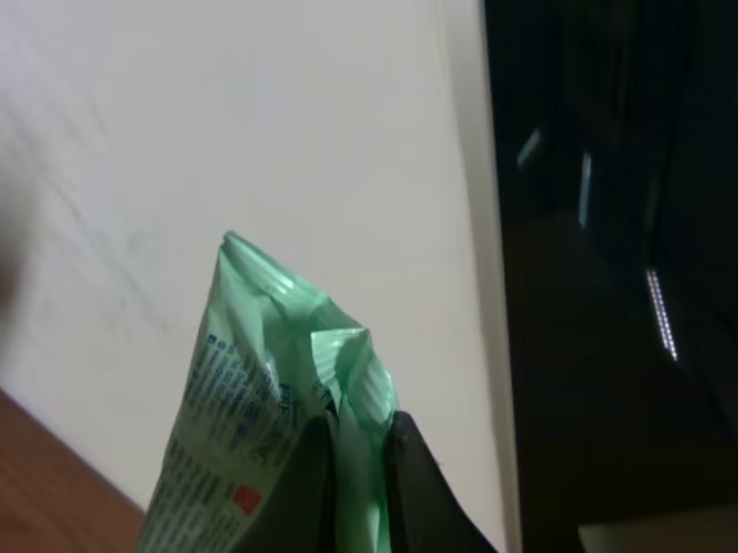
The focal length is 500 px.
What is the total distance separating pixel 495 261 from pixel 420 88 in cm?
12.4

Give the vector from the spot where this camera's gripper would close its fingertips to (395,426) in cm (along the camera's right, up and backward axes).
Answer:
(0.8, 0.7, 0.5)

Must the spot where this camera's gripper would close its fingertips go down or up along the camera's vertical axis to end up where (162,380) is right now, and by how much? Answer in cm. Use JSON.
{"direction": "down", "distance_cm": 4.2}

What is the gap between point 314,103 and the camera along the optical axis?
9.50 inches

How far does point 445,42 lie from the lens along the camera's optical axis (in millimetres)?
234

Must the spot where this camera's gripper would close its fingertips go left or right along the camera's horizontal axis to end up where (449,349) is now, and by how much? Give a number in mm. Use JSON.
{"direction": "right", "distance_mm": 62}

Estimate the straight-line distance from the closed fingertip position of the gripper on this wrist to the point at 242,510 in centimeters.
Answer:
3.1

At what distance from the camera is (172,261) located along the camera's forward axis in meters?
0.292

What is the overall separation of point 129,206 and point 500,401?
1.037 feet

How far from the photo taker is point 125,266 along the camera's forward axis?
292 mm

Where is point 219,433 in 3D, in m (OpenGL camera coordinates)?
(-0.033, -0.035, -0.109)

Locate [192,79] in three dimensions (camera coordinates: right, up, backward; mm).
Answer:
(-82, 92, -228)

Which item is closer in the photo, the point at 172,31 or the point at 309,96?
the point at 172,31

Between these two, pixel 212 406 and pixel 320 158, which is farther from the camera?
pixel 320 158

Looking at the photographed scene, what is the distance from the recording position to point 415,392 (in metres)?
0.394

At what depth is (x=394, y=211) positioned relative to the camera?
0.284 metres

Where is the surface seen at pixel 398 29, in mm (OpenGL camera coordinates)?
(14, 113, -227)

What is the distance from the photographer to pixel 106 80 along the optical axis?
0.736ft

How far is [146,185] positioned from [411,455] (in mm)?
231

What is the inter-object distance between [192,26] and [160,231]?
0.113 m

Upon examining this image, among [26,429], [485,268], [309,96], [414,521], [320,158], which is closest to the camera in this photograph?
[414,521]

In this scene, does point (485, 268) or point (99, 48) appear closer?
point (99, 48)

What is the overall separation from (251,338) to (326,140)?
0.168 meters

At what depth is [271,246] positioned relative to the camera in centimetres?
29.0

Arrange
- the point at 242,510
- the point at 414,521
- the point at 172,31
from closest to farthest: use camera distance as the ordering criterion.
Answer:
the point at 414,521
the point at 242,510
the point at 172,31

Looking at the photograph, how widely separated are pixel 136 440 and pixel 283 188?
0.915 ft

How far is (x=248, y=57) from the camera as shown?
0.225 metres
